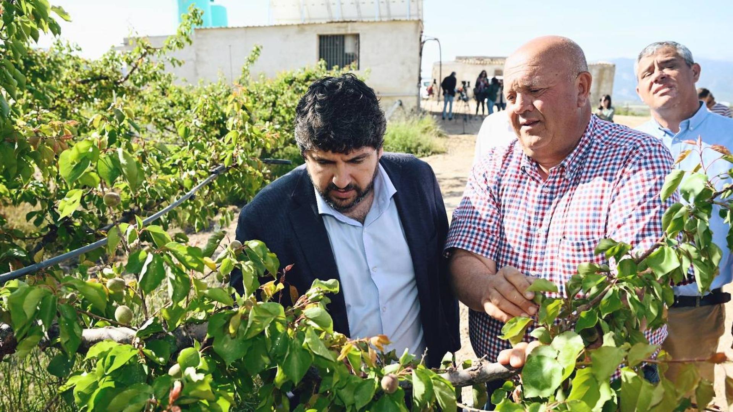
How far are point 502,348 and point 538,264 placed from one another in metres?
0.35

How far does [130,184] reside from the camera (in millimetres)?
1447

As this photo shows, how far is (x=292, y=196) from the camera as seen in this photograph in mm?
2258

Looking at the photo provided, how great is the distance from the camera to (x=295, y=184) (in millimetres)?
2303

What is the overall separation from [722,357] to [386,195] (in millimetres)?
1438

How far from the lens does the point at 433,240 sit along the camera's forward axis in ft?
7.75

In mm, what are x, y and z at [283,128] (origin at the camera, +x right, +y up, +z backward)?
(-590, 549, -4070)

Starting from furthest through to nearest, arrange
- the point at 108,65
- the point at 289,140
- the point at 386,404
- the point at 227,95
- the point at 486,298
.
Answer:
1. the point at 289,140
2. the point at 227,95
3. the point at 108,65
4. the point at 486,298
5. the point at 386,404

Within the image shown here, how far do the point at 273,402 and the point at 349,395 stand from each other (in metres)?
0.26

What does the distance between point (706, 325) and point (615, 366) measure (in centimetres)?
230

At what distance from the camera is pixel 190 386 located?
112 centimetres

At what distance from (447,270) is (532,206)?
0.43m

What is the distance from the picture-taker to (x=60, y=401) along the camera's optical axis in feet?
9.59

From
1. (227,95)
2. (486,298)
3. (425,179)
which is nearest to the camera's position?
(486,298)

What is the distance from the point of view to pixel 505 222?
2137 mm

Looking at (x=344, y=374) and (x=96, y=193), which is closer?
(x=344, y=374)

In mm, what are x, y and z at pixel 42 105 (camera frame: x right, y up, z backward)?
(-2400, 742, -4262)

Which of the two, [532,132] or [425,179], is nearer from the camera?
[532,132]

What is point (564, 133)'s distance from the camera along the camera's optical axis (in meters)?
2.07

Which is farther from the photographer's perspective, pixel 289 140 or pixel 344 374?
pixel 289 140

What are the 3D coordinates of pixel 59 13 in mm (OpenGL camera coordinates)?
(-1191, 748, -2232)

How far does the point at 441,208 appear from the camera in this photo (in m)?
2.54

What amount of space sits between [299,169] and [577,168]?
3.57 feet
